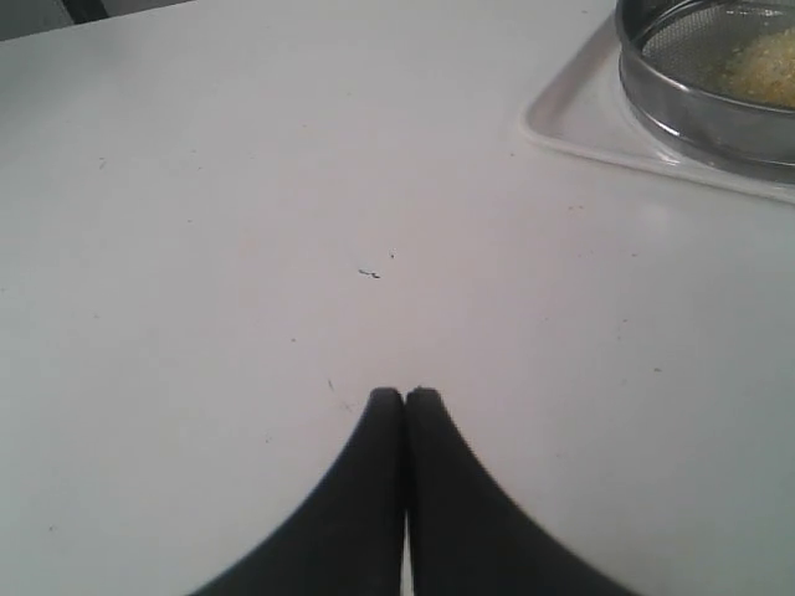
Of the sieve @ x=683, y=46 and the white tray @ x=580, y=117, the one closer to the gripper's fingertips is the white tray.
